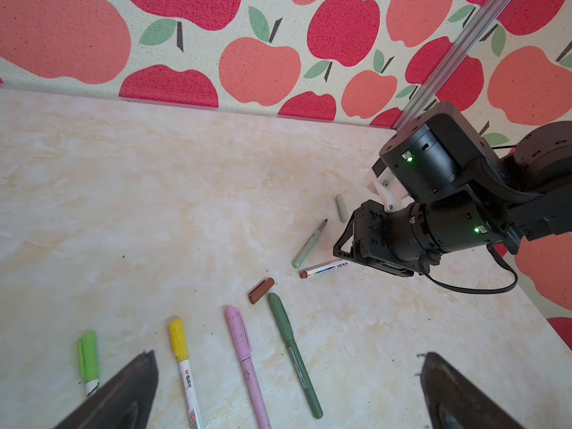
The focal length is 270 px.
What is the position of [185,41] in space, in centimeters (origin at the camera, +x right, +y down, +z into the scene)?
(-17.8, -28.7, 48.0)

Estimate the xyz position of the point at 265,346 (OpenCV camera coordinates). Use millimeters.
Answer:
(-24, 147, 330)

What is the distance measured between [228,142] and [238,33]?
0.190 metres

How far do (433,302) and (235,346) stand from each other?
0.361m

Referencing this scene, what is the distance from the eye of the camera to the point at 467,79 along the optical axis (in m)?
0.738

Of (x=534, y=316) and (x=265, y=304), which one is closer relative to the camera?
(x=265, y=304)

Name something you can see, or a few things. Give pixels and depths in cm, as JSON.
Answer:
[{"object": "capped pink pen", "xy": [247, 372], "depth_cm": 29.8}]

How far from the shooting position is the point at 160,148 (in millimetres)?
443

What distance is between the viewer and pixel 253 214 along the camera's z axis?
440 millimetres

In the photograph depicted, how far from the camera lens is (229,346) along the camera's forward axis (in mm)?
315

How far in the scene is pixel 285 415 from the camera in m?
0.297

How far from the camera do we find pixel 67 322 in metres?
0.270

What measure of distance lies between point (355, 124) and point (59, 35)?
69.1 cm

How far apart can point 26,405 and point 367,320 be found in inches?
14.94

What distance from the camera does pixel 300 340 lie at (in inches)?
13.79

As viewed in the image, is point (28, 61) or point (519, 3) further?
point (519, 3)

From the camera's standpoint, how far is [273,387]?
12.14 inches

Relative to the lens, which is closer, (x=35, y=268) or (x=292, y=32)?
(x=35, y=268)
